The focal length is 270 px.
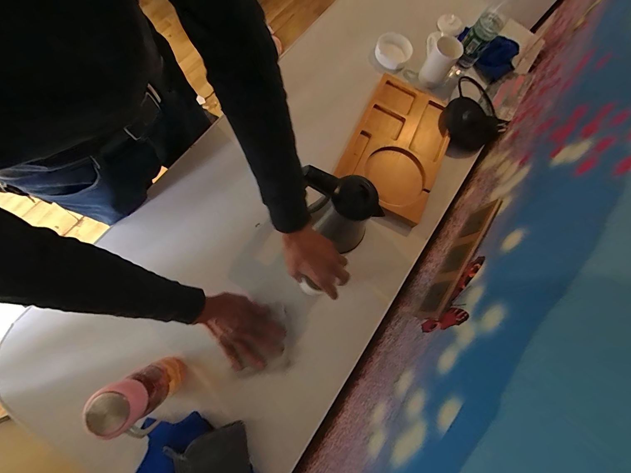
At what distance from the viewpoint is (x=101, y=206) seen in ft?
1.67

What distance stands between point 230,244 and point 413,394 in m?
0.56

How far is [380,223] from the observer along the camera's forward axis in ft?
2.17

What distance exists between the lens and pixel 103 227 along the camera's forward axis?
66.1 centimetres

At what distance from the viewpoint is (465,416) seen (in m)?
0.32

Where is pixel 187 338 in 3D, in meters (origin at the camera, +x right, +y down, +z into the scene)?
(-0.249, 0.198, 0.532)

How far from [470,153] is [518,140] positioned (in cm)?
10.1

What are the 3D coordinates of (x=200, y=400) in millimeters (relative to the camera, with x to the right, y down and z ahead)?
(-220, 315, 526)

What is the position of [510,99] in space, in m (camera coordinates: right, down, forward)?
(0.524, -0.368, 0.737)

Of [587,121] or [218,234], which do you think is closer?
[587,121]

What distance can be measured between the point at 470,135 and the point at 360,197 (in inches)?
16.40

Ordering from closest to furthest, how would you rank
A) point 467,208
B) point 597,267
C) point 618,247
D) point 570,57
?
point 618,247 < point 597,267 < point 467,208 < point 570,57

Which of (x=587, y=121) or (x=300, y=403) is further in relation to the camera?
(x=300, y=403)

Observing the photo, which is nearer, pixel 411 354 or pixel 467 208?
pixel 411 354

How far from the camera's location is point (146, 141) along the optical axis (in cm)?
45.9

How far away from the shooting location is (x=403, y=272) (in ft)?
2.00

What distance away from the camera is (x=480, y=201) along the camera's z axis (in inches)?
22.47

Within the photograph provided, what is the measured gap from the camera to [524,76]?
75.1cm

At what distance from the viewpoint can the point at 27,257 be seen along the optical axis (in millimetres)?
300

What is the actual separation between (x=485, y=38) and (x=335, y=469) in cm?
95.7

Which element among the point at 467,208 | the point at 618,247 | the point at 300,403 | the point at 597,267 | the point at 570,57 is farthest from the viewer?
the point at 570,57

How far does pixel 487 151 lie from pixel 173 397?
885 mm

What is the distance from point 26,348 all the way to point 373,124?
34.94 inches
